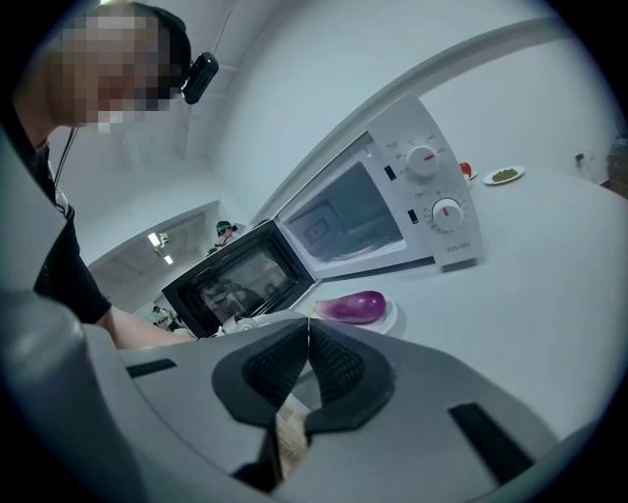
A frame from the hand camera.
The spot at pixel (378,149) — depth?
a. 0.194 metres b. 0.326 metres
a
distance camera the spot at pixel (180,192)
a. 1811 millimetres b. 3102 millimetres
a
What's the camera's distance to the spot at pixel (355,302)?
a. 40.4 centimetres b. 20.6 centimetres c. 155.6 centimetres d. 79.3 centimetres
b
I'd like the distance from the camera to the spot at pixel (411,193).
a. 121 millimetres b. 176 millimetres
b
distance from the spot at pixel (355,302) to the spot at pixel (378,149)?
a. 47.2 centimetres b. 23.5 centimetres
b
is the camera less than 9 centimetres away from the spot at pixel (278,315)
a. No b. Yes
a
